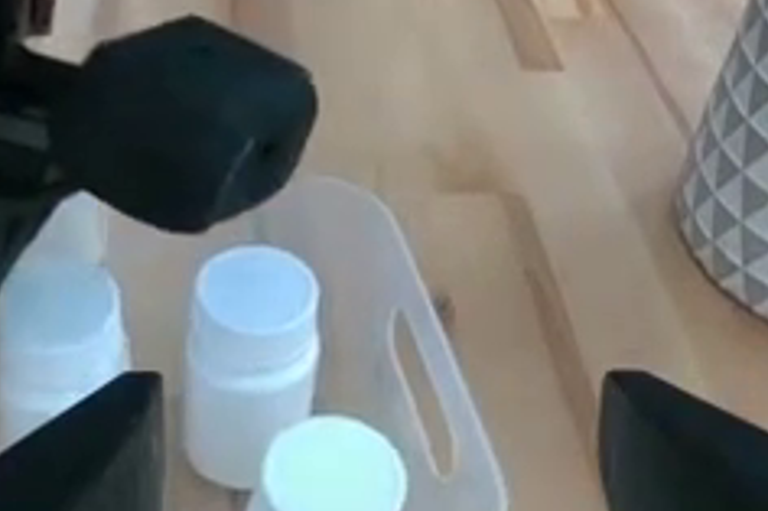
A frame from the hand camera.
estimated width of the bottle @ (252,382) = 4 centimeters
